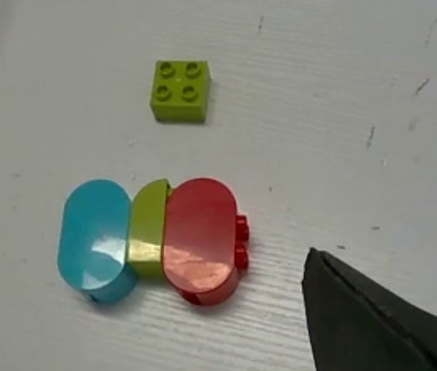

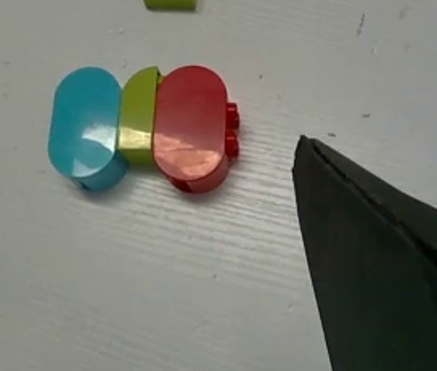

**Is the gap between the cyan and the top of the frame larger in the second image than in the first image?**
no

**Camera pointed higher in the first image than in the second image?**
yes

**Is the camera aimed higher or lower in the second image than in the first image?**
lower

